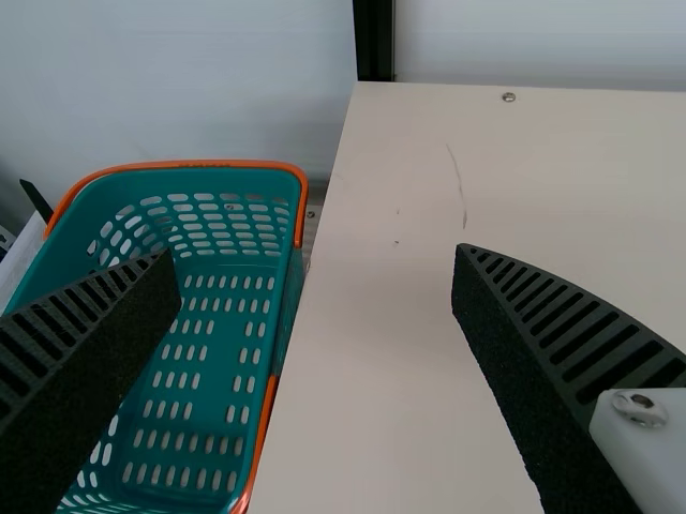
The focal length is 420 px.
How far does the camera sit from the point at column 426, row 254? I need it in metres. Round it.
0.38 m
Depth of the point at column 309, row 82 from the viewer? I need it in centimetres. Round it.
54 cm
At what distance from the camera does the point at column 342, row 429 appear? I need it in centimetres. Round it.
31 cm
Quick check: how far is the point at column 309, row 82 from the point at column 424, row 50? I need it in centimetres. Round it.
15 cm
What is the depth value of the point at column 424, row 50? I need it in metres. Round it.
0.50 m
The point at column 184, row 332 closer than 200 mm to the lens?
No
